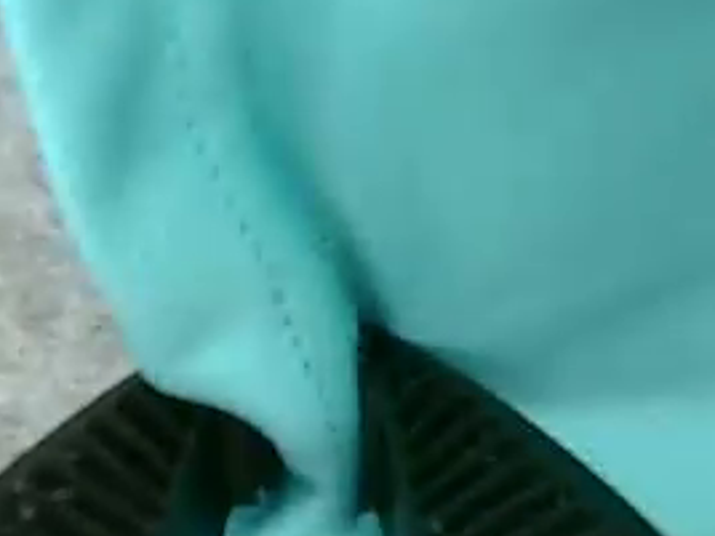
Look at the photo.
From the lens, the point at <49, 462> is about 3.9 inches away.
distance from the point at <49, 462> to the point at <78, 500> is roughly 0.2 inches
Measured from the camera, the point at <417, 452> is 4.1 inches away.
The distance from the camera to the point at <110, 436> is 4.1 inches.
